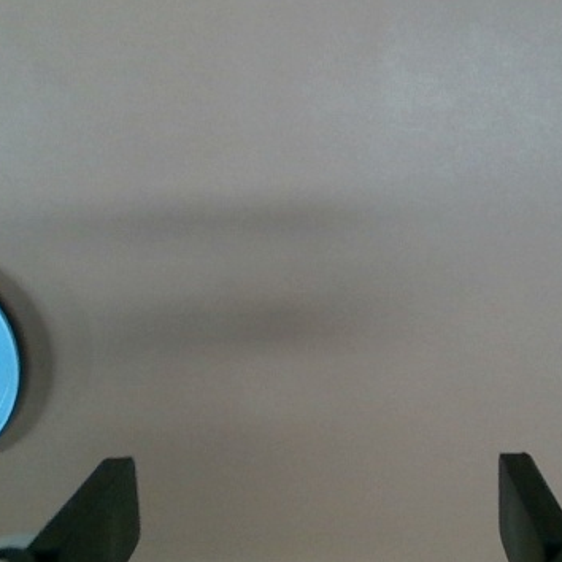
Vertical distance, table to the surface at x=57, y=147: 0 mm
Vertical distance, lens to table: 515 mm
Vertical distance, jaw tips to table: 362 mm
